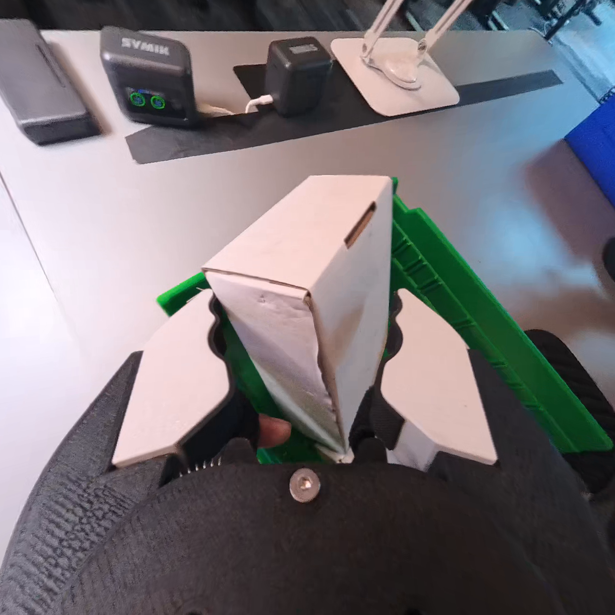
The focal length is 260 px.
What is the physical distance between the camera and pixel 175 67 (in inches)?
9.70

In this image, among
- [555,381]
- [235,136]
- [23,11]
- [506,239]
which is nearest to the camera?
[555,381]

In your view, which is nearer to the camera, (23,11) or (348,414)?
(348,414)

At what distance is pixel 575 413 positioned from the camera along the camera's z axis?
20.9 centimetres

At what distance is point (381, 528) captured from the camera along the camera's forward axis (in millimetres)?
44

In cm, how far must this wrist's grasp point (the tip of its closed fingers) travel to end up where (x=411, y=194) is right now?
31.8

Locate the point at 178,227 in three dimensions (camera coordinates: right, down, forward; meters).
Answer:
(-0.131, -0.081, 0.263)

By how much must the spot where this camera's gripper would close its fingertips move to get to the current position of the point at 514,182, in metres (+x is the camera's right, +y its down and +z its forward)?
(0.371, -0.214, 0.319)

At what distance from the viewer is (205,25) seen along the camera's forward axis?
1.36 metres

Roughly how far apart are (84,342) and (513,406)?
0.912 feet

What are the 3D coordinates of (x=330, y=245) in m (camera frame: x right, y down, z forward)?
(0.009, -0.025, 0.103)

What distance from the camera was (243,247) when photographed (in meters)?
0.11

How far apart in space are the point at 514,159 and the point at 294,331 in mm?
622

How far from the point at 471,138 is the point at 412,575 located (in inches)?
24.26

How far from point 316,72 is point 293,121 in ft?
0.19

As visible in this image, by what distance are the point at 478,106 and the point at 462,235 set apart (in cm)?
33.4

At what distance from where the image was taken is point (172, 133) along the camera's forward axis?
293 mm

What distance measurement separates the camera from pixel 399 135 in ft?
1.34

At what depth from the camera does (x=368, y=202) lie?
0.403 feet

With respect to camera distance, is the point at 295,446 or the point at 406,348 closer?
the point at 406,348

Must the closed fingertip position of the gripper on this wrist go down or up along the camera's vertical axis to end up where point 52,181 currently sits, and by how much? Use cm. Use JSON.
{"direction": "up", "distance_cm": 10.8}

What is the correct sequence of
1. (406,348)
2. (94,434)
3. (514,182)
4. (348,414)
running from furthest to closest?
(514,182), (348,414), (406,348), (94,434)

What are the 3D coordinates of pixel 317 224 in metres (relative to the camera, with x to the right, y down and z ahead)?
(0.004, -0.037, 0.116)

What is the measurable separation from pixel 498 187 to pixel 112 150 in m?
0.56

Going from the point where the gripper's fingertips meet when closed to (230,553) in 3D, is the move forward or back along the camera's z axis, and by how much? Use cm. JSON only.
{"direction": "back", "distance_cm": 10.2}

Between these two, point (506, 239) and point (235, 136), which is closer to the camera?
point (235, 136)

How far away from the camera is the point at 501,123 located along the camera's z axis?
0.51 metres
